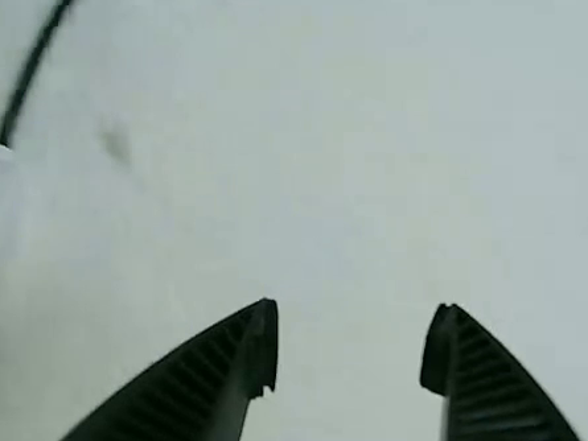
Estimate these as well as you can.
### Does point column 304, row 304 or point column 406, row 16 sit farther from the camera?
Point column 406, row 16

### Say which is nearer to the lens: point column 168, row 178 or point column 197, row 400.
Point column 197, row 400

### What's the depth of point column 75, row 437 in this frame? Round it.
Around 9 centimeters

### How distant is point column 304, row 304 from point column 197, row 400? Round it.
Around 17 centimeters

### Estimate the distance between the camera and point column 74, row 97. Round it.
Around 27 centimeters

### How far would I have to move to get from point column 406, row 16 to point column 74, row 97 in a straight line? Round it.
Around 18 centimeters

### Compute the depth of point column 406, row 394 in camera coordinates. Round it.
Around 27 centimeters

### Judging from the image, how far is point column 75, row 437 from point column 406, row 394? Round it.
Around 21 centimeters

